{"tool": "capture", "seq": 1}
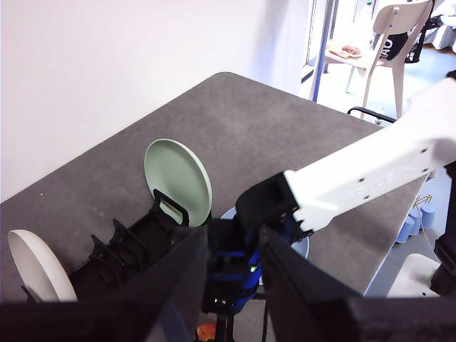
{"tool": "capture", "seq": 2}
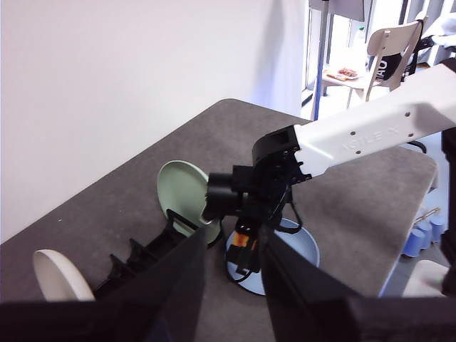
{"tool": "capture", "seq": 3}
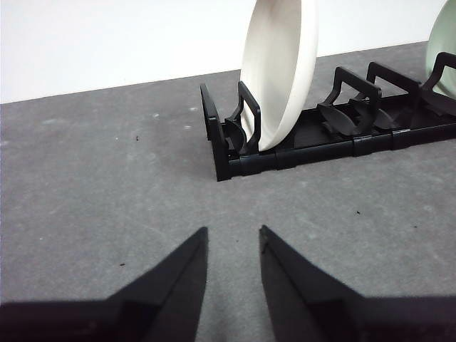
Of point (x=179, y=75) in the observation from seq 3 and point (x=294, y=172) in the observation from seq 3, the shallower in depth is point (x=294, y=172) in the observation from seq 3.
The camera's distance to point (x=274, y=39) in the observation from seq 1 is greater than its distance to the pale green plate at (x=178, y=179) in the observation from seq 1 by 75.2 centimetres.
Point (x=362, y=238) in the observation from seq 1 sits 68.5 centimetres from the camera.
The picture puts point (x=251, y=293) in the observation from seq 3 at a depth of 24.3 centimetres.
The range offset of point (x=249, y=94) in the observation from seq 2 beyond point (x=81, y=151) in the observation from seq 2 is 56.4 centimetres.
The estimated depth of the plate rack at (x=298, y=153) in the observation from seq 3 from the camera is 37.0 centimetres.
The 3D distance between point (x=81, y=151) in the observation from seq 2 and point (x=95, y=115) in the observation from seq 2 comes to 10.5 centimetres.
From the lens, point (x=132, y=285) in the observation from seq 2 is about 8.6 centimetres away.
